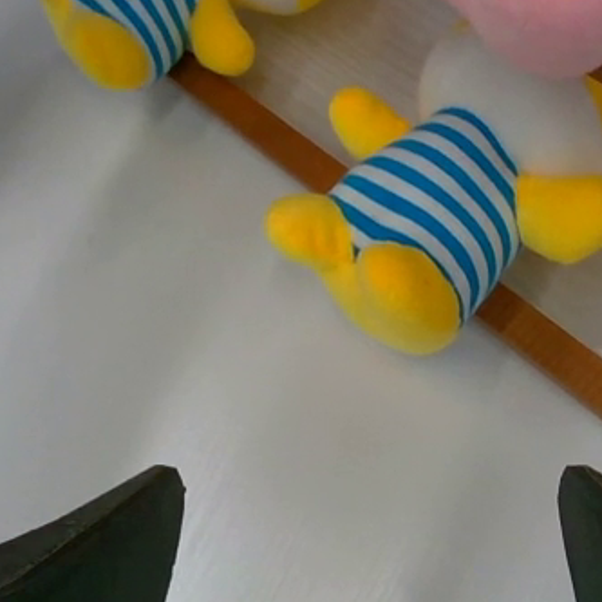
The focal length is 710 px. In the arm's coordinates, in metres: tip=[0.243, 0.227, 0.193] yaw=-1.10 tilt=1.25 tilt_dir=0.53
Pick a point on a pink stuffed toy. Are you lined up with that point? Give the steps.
Pink stuffed toy: pixel (554, 8)
Going straight down, the gripper lands at: (444, 575)
Error right in the image: about 0.044 m
Error up in the image: about 0.084 m
Image right, in the arm's axes = (cos(yaw), sin(yaw)) = (cos(-1.10), sin(-1.10)) = (0.454, -0.891)
Image up, in the arm's axes = (-sin(yaw), cos(yaw)) = (0.891, 0.454)
Move = error right * image right + error up * image up = 0.044 * (0.454, -0.891) + 0.084 * (0.891, 0.454) = (0.095, -0.001) m
Goal = tip + move = (0.243, 0.227) + (0.095, -0.001) = (0.338, 0.226) m
Distance to move = sqrt(0.095^2 + (-0.001)^2) = 0.095 m
Lined up (within 0.02 m)? 0.095 >= 0.02, so no
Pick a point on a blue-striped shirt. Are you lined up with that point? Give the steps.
Blue-striped shirt: pixel (436, 192)
Going straight down, the gripper lands at: (444, 575)
Error right in the image: about 0.010 m
Error up in the image: about 0.128 m
Image right, in the arm's axes = (cos(yaw), sin(yaw)) = (cos(-1.10), sin(-1.10)) = (0.454, -0.891)
Image up, in the arm's axes = (-sin(yaw), cos(yaw)) = (0.891, 0.454)
Move = error right * image right + error up * image up = 0.010 * (0.454, -0.891) + 0.128 * (0.891, 0.454) = (0.119, 0.049) m
Goal = tip + move = (0.243, 0.227) + (0.119, 0.049) = (0.362, 0.276) m
Distance to move = sqrt(0.119^2 + 0.049^2) = 0.129 m
Lined up (within 0.02 m)? 0.129 >= 0.02, so no
